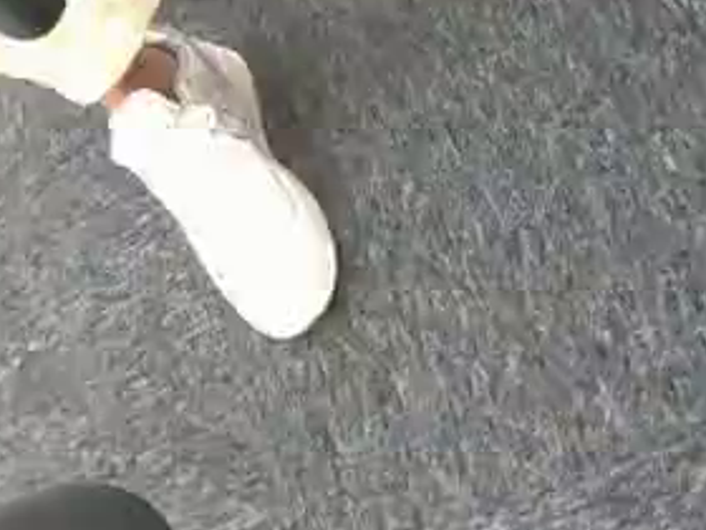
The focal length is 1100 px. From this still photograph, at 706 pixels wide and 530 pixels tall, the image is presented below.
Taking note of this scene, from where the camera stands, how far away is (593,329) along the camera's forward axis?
2.317 feet

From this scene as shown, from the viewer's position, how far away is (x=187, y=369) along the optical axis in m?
0.900

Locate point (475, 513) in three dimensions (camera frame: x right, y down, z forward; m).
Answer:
(0.073, 0.157, 0.726)

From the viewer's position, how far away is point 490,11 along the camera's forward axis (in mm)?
803

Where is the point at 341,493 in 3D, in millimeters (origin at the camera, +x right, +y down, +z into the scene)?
(-11, 160, 786)

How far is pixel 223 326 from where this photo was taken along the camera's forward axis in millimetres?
891

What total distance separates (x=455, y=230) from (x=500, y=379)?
0.360ft

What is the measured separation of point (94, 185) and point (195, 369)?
0.790 ft

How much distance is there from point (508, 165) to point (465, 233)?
0.177ft

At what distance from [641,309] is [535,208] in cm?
9.9

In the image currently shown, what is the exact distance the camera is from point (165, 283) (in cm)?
94.1

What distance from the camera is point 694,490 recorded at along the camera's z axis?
65.1 cm

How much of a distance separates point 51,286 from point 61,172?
120 mm

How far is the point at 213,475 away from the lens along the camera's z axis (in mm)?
859

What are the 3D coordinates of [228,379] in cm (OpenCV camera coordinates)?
(-10.2, 9.1, 87.3)

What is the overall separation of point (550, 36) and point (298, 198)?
0.212 metres

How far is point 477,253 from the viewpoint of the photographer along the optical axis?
76.5cm

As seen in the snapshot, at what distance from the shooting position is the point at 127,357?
947mm
